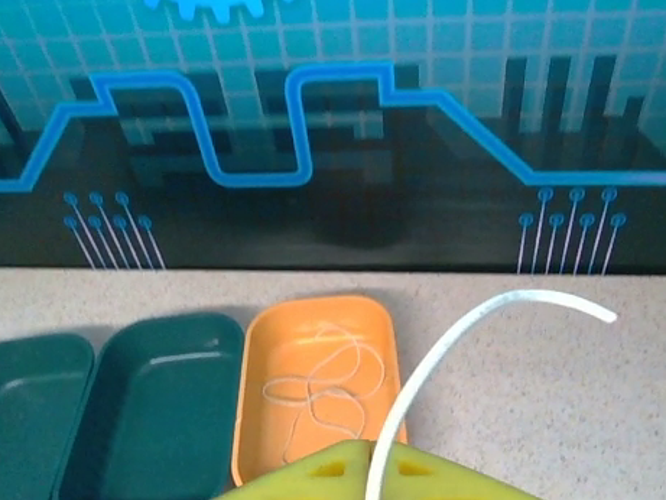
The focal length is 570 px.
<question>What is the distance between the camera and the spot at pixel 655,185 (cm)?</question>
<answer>Approx. 63.1 cm</answer>
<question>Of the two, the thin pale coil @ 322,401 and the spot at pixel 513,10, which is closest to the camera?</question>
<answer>The spot at pixel 513,10</answer>
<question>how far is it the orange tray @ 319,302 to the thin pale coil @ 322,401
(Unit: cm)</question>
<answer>Approx. 11.2 cm</answer>
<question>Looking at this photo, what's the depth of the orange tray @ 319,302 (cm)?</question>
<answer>Approx. 66.4 cm</answer>
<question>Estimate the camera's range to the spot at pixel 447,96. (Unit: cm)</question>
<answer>Approx. 59.6 cm</answer>
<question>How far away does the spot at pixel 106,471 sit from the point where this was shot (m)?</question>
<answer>Approx. 0.597 m</answer>
